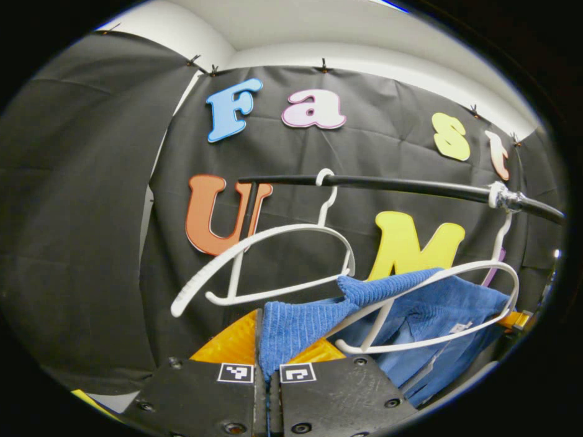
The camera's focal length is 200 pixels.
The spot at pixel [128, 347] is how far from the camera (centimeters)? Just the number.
44.8
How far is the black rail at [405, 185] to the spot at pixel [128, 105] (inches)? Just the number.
33.4
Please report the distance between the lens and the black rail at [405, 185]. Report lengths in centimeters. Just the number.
19.3
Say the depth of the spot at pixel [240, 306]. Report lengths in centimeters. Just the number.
55.4
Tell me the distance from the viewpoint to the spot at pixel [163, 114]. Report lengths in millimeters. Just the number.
557
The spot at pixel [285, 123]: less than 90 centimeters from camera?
yep
